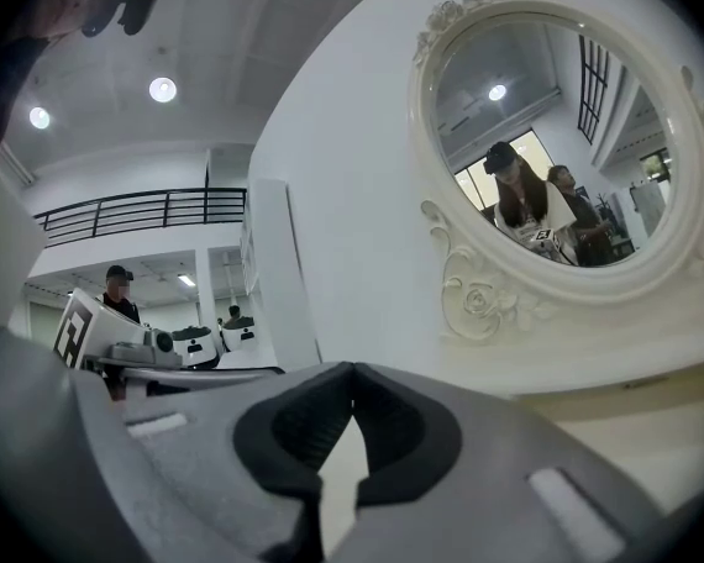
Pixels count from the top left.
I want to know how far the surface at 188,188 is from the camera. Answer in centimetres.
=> about 259 centimetres
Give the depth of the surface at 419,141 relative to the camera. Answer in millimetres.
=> about 339 millimetres
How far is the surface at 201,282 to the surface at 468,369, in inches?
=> about 132 inches
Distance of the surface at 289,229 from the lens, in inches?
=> about 44 inches
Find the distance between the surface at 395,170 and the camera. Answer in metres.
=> about 0.46 metres
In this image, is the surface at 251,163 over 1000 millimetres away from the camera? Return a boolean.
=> true
